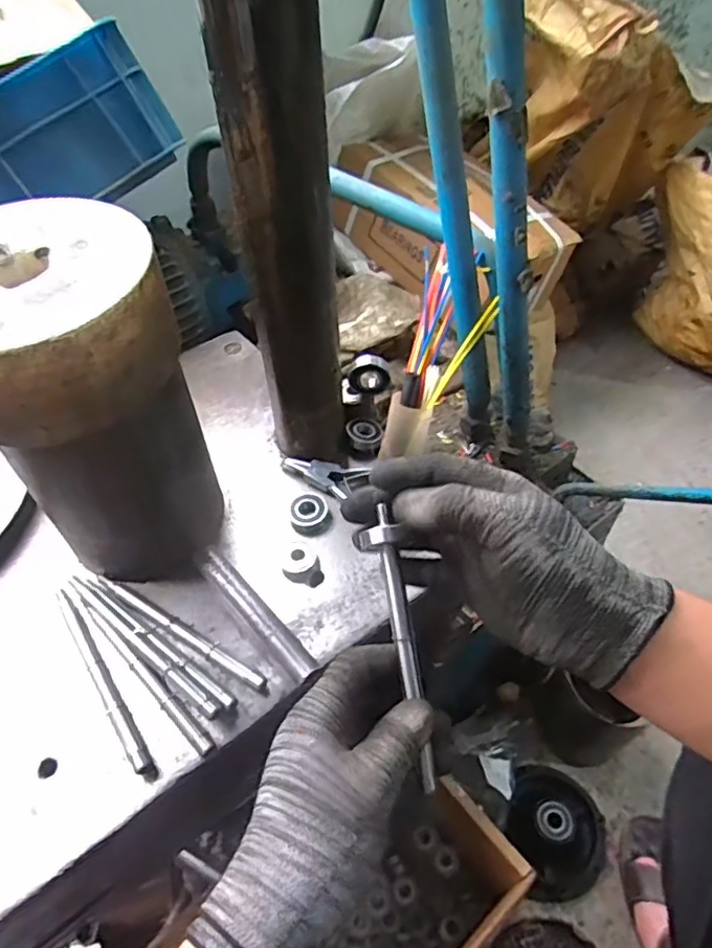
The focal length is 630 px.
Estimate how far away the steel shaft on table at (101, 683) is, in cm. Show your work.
Endpoints: (59, 590), (150, 780)
Actual span: about 15.3 cm
Span in pixels = sqrt((150 - 59)^2 + (780 - 590)^2) = 211 px
Distance from the camera = focal length * actual span / span in pixels = 630 * 15.3 / 211 = 45.7 cm
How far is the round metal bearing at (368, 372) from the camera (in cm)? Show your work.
Endpoints: (345, 375), (390, 375)
Actual span: about 4.1 cm
Span in pixels = 390 - 345 = 45 px
Distance from the camera = focal length * actual span / span in pixels = 630 * 4.1 / 45 = 57.4 cm
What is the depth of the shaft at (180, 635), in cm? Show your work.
Endpoints: (99, 580), (267, 689)
Actual span: about 15.2 cm
Span in pixels = sqrt((267 - 99)^2 + (689 - 580)^2) = 200 px
Distance from the camera = focal length * actual span / span in pixels = 630 * 15.2 / 200 = 47.9 cm
